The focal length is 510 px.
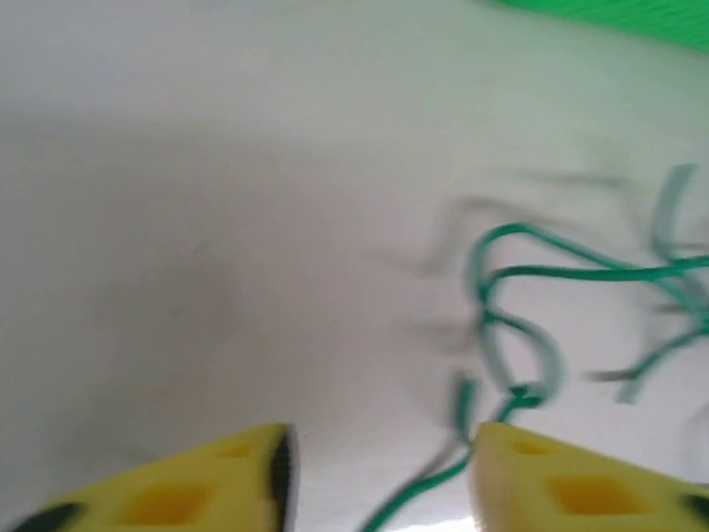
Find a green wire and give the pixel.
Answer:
(566, 268)

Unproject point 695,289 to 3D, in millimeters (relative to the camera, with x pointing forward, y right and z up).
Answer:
(185, 129, -9)

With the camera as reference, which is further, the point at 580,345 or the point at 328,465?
the point at 580,345

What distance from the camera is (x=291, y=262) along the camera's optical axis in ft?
0.442

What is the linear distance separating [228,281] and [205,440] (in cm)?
3.9

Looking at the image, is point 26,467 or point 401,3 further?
point 401,3

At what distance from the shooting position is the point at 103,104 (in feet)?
0.401

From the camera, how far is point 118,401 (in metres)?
0.119

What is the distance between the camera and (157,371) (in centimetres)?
12.2

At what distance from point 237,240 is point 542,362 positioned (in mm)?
102

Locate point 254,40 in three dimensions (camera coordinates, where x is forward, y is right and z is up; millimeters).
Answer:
(136, -27, 61)

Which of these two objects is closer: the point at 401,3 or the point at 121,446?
the point at 121,446

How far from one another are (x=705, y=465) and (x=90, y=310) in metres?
0.211

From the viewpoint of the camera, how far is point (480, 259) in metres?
0.154

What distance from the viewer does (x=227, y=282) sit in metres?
0.129

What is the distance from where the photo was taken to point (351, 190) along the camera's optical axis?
142 mm

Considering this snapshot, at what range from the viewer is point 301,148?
13.8 centimetres

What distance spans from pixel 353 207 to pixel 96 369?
7.5 centimetres
